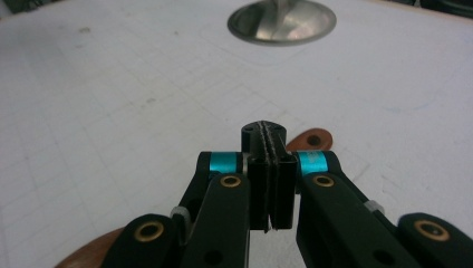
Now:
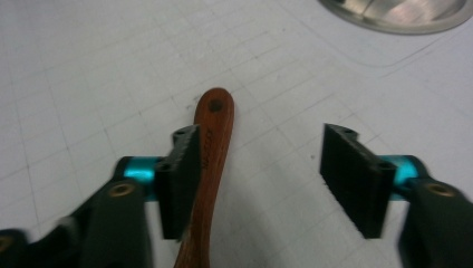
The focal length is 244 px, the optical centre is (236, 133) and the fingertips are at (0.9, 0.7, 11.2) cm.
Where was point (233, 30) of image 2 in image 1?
[174, 59]
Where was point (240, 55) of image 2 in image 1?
[179, 72]
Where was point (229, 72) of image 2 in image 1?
[171, 83]
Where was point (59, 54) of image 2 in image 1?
[49, 91]
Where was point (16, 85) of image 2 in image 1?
[16, 114]
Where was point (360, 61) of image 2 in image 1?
[261, 64]
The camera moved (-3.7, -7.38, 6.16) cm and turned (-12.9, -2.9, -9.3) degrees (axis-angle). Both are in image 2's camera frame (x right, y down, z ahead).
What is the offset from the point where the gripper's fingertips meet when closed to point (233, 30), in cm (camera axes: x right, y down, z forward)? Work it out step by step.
Same point in image 1: (174, 59)
Lens distortion: small
Corrected for the turn = (174, 59) rotated by (12.9, 2.9, 9.3) degrees = (200, -14)
Disparity in y = -14 - 30 = -44 px
Pixels from centre = -14 - 133 = -147 px
Depth = (focal length * move down - pixels from centre * move ahead) / disparity = (244 * (-7.38) - (-147) * 6.16) / (-44) = (-1800.72 - (-905.52)) / (-44) = -895.2 / (-44) = 20.3 cm
Right of the camera = (x - centre x) * depth / focal length = (233 - 236) * 20.3 / 244 = -0.2 cm
Down from the camera = (y - centre y) * depth / focal length = (30 - 133) * 20.3 / 244 = -8.6 cm
Offset = (right, down, depth) - fingertips = (-0.2, -8.6, 20.3) - (0.9, 0.7, 11.2) = (-1.1, -9.3, 9.1) cm
Between the fingers? no
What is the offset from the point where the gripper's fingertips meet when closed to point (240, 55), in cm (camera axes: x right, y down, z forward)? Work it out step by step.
Same point in image 1: (179, 72)
Lens distortion: small
Corrected for the turn = (179, 72) rotated by (12.9, 2.9, 9.3) degrees = (203, 2)
Disparity in y = 2 - 55 = -53 px
Pixels from centre = 2 - 133 = -131 px
Depth = (focal length * move down - pixels from centre * move ahead) / disparity = (244 * (-7.38) - (-131) * 6.16) / (-53) = (-1800.72 - (-806.96)) / (-53) = -993.76 / (-53) = 18.8 cm
Right of the camera = (x - centre x) * depth / focal length = (240 - 236) * 18.8 / 244 = 0.3 cm
Down from the camera = (y - centre y) * depth / focal length = (55 - 133) * 18.8 / 244 = -6.0 cm
Offset = (right, down, depth) - fingertips = (0.3, -6.0, 18.8) - (0.9, 0.7, 11.2) = (-0.6, -6.7, 7.6) cm
Between the fingers? no
